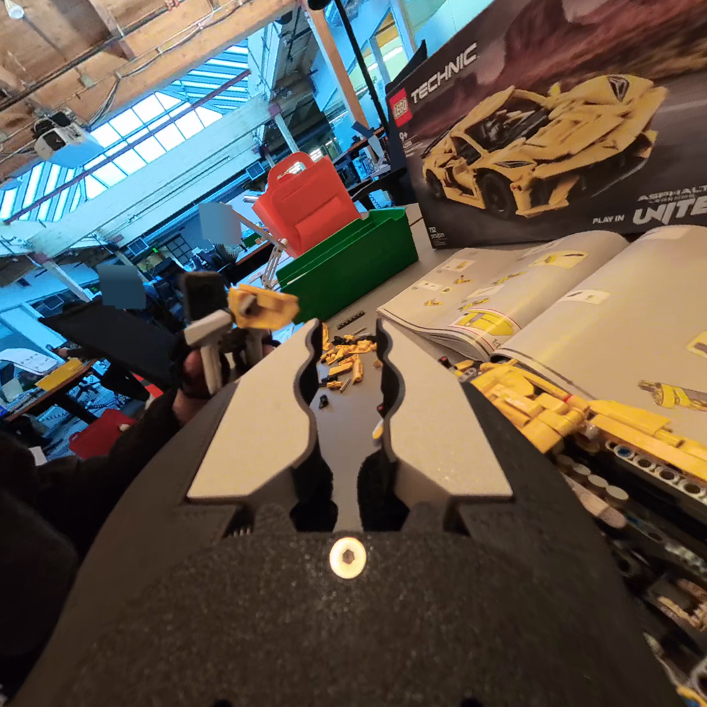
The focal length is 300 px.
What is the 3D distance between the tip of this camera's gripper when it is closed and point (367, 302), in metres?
0.423

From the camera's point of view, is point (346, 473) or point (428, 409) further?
point (346, 473)

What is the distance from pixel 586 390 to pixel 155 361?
4.123 ft

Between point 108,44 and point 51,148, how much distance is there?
4.268 feet

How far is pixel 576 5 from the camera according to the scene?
260mm

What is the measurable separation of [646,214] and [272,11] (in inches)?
234.99

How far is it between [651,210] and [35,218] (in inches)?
300.21

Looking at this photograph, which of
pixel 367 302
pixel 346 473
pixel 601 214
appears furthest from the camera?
pixel 367 302

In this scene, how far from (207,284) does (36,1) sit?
490.6 cm

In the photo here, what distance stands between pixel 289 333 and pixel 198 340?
42.3 centimetres

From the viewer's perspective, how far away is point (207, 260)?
3.966m

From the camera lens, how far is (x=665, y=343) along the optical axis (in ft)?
0.667

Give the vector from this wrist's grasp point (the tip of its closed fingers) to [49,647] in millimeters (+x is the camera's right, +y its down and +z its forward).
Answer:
(-44, 59, -108)

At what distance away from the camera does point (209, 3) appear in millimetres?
3726

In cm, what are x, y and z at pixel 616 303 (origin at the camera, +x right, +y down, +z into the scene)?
(20.4, -3.9, 23.0)

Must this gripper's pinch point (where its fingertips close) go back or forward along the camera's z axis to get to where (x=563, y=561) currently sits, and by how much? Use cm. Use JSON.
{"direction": "back", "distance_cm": 10.0}

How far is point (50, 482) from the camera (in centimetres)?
31.5

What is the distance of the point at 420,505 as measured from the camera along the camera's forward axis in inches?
2.37

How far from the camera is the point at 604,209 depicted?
1.088 feet

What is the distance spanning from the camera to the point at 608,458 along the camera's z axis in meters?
0.156

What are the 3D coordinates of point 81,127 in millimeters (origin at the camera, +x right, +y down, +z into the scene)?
(-3207, -2660, 3493)

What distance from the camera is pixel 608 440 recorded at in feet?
0.507

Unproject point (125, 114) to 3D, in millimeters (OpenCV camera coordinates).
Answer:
(-3668, -3839, 4769)

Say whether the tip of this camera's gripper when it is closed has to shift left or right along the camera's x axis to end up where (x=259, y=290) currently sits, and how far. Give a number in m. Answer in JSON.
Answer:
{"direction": "left", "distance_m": 0.059}

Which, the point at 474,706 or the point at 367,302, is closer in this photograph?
the point at 474,706

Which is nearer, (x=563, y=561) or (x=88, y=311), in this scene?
(x=563, y=561)

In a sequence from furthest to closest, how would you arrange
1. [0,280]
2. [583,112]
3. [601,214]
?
[0,280] > [601,214] > [583,112]
